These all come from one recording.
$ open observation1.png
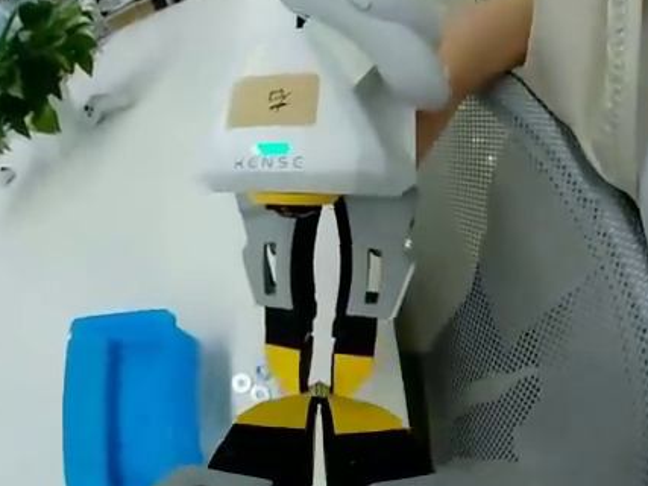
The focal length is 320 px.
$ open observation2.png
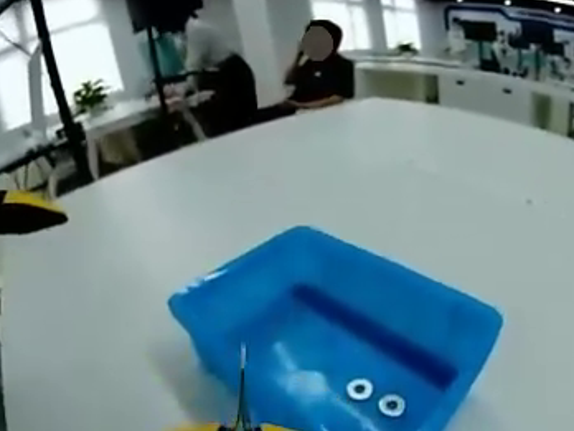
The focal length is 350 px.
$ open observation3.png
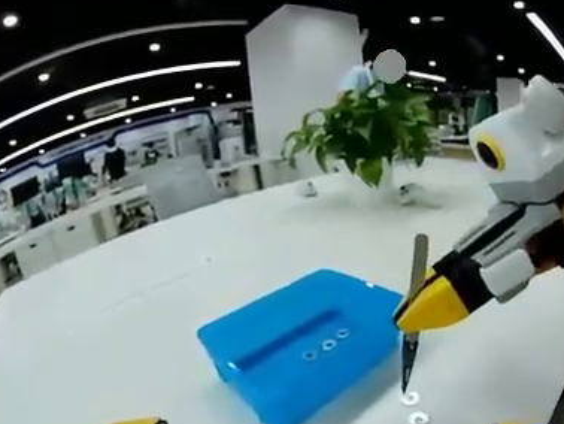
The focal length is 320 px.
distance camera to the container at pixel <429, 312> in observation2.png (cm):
19.8
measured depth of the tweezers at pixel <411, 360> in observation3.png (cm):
19.4
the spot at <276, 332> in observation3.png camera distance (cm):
31.9
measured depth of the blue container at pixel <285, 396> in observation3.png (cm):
19.2
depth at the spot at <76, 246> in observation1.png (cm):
34.0
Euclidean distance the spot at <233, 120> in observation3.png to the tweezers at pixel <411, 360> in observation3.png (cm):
544.5
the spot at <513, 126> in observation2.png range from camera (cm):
78.6
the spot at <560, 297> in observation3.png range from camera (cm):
27.6
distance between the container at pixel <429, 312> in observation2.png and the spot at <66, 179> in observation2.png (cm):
234.2
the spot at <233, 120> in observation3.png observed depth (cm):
527.5
